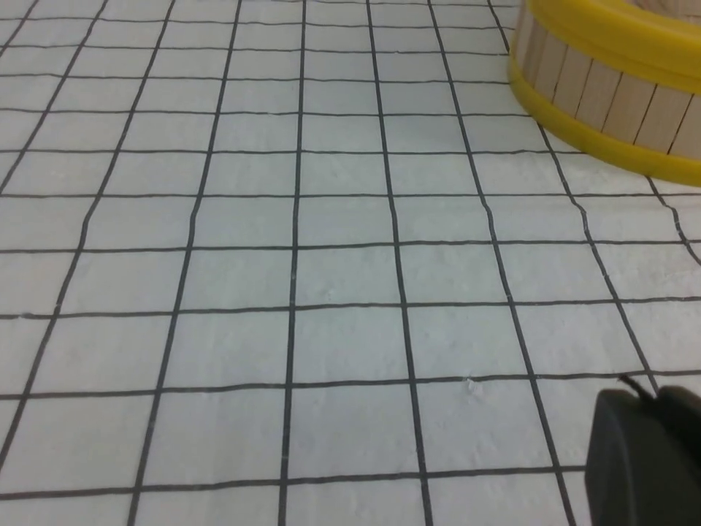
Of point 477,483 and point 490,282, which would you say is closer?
point 477,483

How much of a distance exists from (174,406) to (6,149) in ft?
0.640

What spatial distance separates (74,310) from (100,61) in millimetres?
216

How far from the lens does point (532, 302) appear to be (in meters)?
0.288

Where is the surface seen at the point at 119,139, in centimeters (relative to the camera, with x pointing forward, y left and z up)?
(36.7, 12.5, 6.7)

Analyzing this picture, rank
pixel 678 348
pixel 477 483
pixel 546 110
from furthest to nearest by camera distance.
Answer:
pixel 546 110, pixel 678 348, pixel 477 483

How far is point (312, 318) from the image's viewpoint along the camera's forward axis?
277 mm

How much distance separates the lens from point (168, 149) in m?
0.361

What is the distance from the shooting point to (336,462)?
23.0 cm

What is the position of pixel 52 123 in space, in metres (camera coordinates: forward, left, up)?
(0.375, 0.163, 0.076)

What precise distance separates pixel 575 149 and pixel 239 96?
201 millimetres

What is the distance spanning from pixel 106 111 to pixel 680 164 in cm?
32.0

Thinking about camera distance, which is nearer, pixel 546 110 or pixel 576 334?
pixel 576 334

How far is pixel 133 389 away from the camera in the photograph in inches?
9.84

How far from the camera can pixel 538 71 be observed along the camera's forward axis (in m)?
0.383

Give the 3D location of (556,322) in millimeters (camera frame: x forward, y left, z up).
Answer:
(280, -89, -26)

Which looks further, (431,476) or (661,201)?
(661,201)

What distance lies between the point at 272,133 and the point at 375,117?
0.063 meters

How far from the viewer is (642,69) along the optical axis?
0.326 m

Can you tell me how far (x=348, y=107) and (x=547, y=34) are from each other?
121mm

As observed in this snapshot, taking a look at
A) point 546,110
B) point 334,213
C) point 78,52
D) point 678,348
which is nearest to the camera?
point 678,348

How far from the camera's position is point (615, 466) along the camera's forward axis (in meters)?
0.099

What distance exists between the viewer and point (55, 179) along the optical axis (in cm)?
33.9
